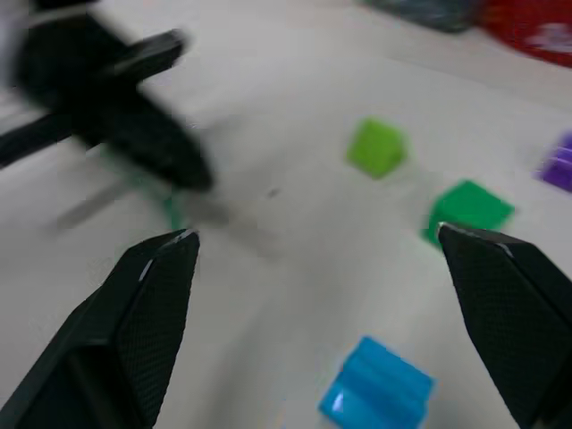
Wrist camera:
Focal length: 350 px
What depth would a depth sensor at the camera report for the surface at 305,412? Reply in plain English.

The surface at 305,412 sits about 13.5 centimetres away.

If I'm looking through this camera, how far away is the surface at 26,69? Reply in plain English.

Around 14.9 centimetres.

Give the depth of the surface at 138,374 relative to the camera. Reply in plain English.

Its depth is about 6.3 centimetres.

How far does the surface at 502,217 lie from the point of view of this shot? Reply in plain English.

Roughly 17.0 centimetres.

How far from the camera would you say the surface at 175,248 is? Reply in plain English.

The camera is 8.3 centimetres from the surface at 175,248.

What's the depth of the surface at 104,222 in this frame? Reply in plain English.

Roughly 20.6 centimetres.

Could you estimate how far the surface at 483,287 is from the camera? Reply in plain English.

The depth is 8.1 centimetres.

